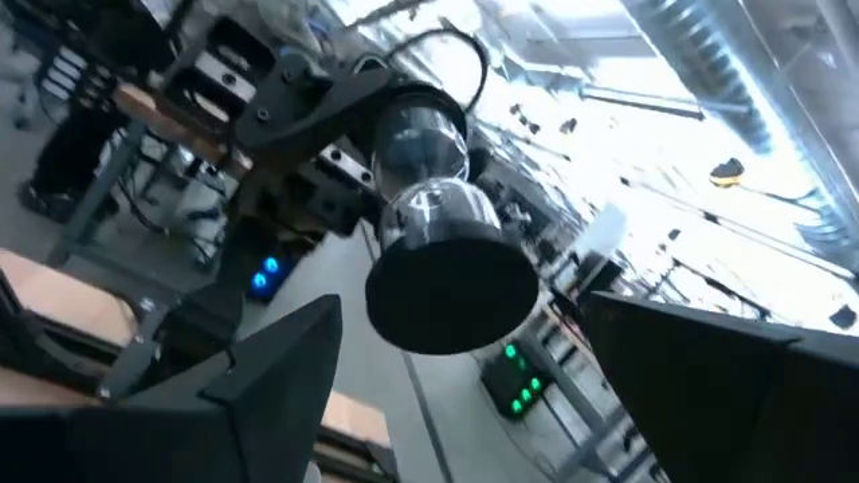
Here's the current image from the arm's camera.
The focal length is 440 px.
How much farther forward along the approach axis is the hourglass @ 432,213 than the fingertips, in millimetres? 14 mm more.
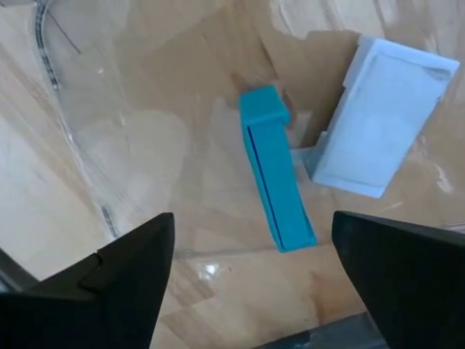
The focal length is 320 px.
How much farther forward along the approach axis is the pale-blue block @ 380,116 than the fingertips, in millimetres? 29 mm more.
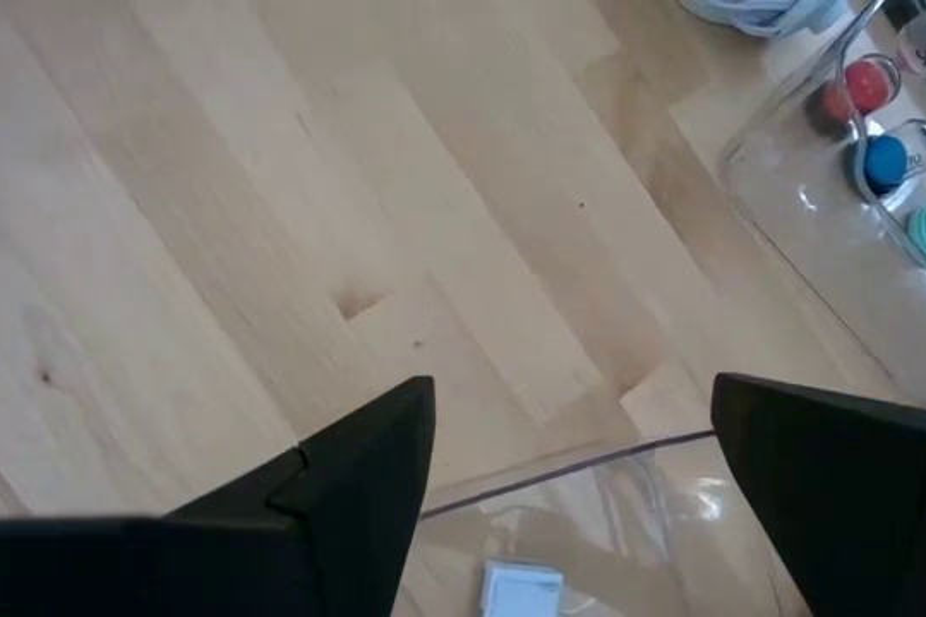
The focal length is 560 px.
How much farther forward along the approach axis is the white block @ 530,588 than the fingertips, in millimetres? 97 mm more.
